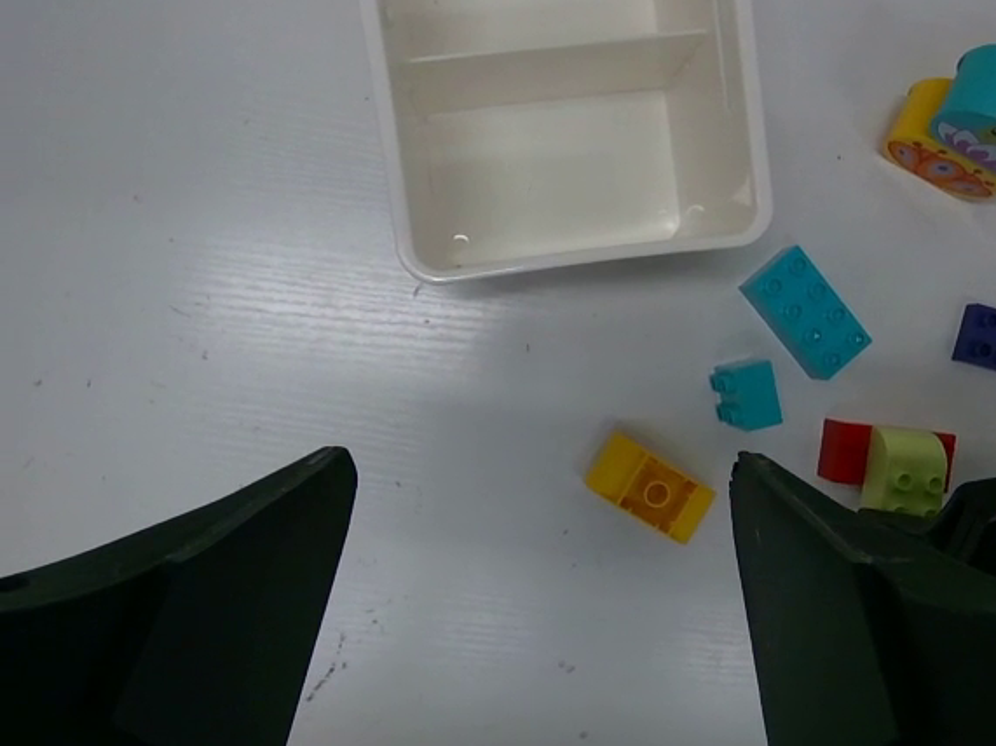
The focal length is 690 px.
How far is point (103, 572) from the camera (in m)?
0.081
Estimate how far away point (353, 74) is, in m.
0.333
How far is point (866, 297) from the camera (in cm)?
36.3
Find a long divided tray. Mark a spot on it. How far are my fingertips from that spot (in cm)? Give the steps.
Where the fingertips would meet: pixel (530, 466), depth: about 14.9 cm
Long divided tray: pixel (576, 258), depth: about 26.0 cm
Ahead = object depth - fingertip depth = 26.0 - 14.9 = 11.1 cm
Right of the fingertips: about 1.3 cm
Down from the fingertips: about -6.6 cm
Straight-line distance = sqrt(ahead^2 + right^2 + down^2) = sqrt(11.1^2 + 1.3^2 + (-6.6)^2) = 13.0 cm
